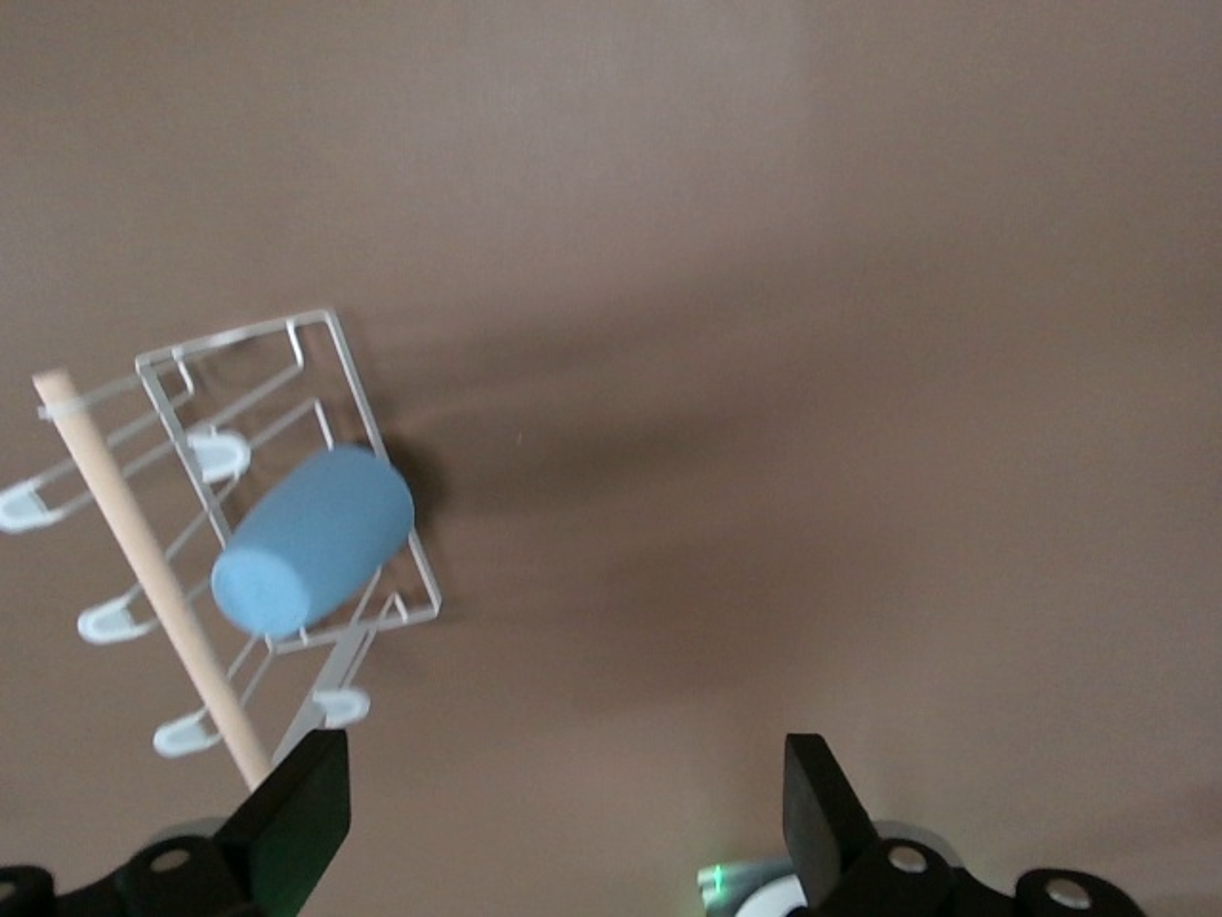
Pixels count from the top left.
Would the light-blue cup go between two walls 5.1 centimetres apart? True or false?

False.

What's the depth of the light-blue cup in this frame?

About 37.6 centimetres.

